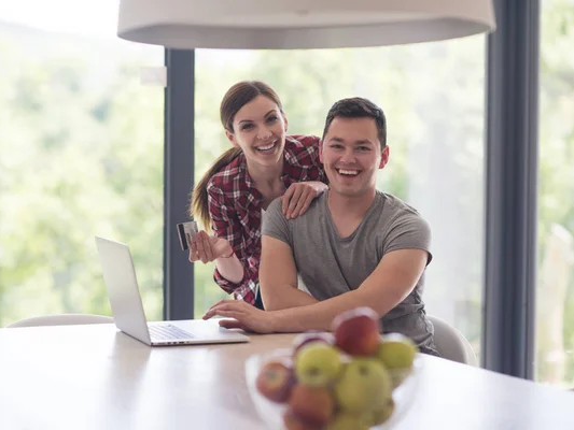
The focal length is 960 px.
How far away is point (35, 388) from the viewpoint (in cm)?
182

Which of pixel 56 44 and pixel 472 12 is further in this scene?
pixel 56 44

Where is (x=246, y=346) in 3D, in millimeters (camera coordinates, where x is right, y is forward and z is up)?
(-97, 2291, -314)

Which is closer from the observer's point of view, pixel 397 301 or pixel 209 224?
pixel 397 301

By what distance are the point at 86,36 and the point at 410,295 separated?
1.77m

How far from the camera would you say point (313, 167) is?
10.8ft

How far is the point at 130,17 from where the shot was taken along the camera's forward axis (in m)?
1.54

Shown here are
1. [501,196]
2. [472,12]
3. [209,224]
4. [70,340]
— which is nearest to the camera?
[472,12]

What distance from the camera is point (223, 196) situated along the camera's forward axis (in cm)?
323

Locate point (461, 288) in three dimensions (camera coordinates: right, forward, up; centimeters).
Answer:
(80, 441, -34)

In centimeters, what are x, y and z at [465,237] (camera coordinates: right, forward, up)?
(81, 439, -10)

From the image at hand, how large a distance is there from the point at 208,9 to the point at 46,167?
96.2 inches

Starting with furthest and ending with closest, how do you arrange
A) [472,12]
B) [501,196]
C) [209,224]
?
[501,196], [209,224], [472,12]

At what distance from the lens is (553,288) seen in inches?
163

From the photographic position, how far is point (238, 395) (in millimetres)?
1775

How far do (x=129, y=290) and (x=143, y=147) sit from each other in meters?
1.58

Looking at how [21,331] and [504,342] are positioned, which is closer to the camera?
[21,331]

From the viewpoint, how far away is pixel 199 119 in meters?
3.92

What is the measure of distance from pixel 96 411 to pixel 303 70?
2670 millimetres

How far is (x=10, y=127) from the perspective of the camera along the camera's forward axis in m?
3.67

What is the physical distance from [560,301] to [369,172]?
5.50ft

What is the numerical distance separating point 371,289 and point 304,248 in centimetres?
32

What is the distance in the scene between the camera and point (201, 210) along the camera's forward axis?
3.37 metres
